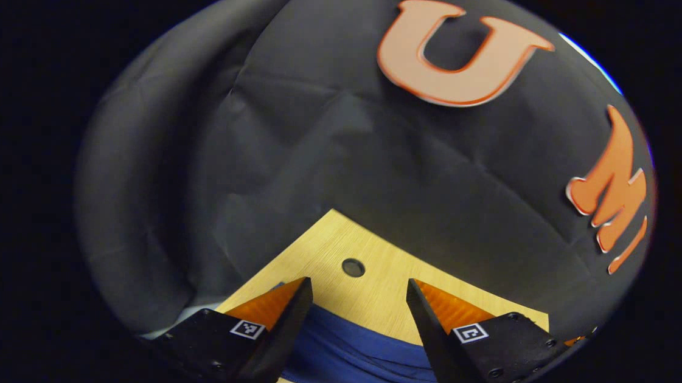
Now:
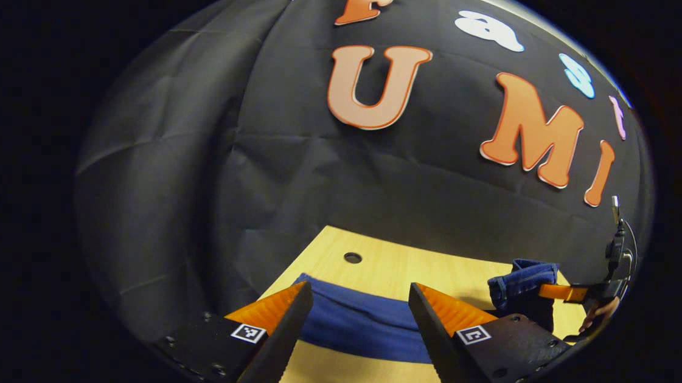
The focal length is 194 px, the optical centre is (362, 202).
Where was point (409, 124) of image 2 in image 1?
[496, 116]
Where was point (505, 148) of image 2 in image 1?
[591, 195]
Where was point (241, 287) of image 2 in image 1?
[220, 261]
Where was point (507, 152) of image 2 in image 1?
[590, 200]
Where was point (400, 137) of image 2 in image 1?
[475, 129]
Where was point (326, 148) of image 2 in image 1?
[358, 111]
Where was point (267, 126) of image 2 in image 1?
[285, 67]
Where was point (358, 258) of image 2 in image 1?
[360, 269]
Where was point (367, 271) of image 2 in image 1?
[366, 291]
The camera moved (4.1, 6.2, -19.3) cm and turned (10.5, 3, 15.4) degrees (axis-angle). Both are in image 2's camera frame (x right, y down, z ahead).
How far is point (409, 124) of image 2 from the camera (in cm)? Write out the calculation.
Match in image 1: (496, 116)
Lens distortion: too large to triangulate
Estimated depth ≈ 48.0 cm
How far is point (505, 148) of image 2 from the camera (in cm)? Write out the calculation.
Match in image 1: (591, 195)
Lens distortion: too large to triangulate
Estimated depth ≈ 41.6 cm
